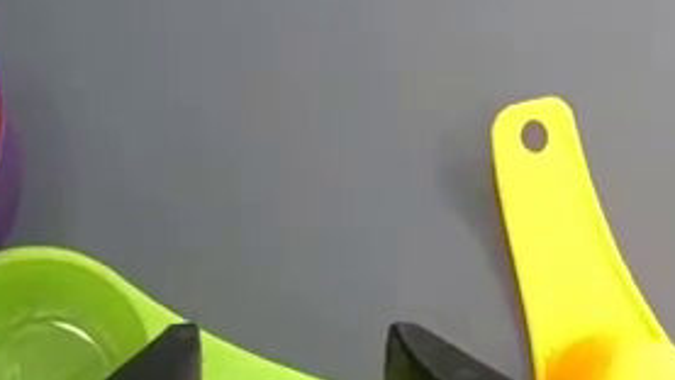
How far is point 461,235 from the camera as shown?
259mm

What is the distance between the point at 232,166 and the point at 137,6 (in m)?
0.067

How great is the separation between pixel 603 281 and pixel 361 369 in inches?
3.22

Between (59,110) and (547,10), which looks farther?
(547,10)

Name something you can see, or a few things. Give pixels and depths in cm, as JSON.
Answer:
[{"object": "yellow cup", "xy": [595, 325], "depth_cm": 25.3}, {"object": "green cup", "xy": [10, 371], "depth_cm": 20.9}]

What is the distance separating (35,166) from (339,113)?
100 mm

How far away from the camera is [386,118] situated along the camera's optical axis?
0.270 metres

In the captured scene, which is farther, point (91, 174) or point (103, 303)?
point (91, 174)

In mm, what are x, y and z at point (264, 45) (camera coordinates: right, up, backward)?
(-26, 49, -271)

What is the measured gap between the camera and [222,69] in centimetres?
26.5

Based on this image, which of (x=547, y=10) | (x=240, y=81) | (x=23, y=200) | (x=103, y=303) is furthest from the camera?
(x=547, y=10)

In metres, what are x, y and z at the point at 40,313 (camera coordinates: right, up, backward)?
(-0.083, -0.034, -0.210)

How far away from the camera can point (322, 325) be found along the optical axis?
0.239 m

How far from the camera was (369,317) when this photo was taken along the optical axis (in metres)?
0.243

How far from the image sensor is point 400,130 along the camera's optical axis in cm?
26.9

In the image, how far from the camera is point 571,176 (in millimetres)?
265

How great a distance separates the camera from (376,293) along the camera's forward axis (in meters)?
0.247

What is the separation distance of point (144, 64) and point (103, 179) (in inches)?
1.69
